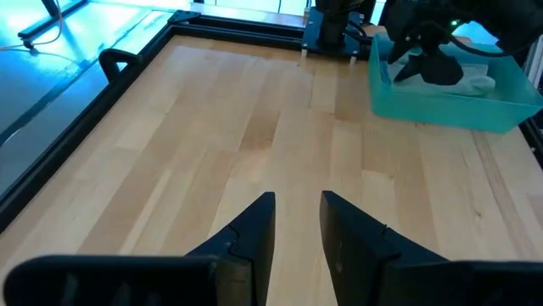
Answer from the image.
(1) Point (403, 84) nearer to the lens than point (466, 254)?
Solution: No
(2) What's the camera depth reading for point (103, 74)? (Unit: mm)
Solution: About 595 millimeters
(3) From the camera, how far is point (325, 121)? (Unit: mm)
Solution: About 478 millimeters
